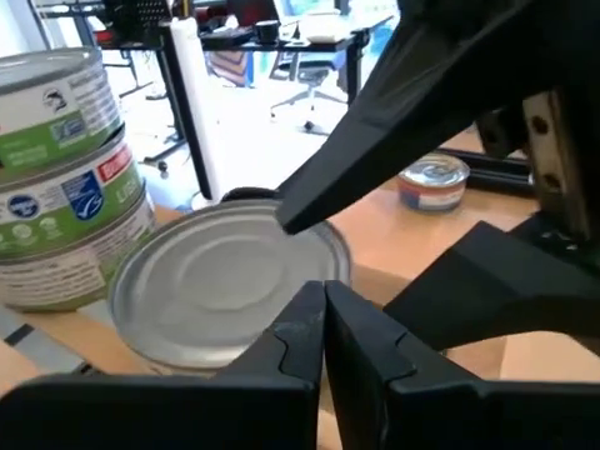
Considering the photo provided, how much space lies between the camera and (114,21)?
2148 mm

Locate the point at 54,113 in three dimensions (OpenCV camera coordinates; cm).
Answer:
(-8.9, -4.1, 14.3)

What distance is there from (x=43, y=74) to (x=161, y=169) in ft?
8.534

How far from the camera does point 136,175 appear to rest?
18.7 centimetres

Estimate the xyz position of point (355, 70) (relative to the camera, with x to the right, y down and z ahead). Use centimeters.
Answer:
(28.5, -79.6, 210.2)

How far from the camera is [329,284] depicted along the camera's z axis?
0.332 feet

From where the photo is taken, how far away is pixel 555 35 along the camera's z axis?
0.296 ft

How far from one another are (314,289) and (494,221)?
17.59 inches

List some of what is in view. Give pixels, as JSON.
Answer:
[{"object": "single silver-lidded can", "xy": [221, 281]}]

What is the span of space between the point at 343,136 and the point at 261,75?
3.390 meters

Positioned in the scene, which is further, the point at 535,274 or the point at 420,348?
the point at 535,274

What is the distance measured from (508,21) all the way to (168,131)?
10.719ft

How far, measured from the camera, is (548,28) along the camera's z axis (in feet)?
0.293

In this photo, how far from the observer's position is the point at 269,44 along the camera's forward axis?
188.9cm

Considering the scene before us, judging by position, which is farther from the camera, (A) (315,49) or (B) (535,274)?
(A) (315,49)

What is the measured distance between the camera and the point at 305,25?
196.9cm

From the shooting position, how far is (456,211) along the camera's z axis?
506 millimetres

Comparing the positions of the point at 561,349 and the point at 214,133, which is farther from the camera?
the point at 214,133
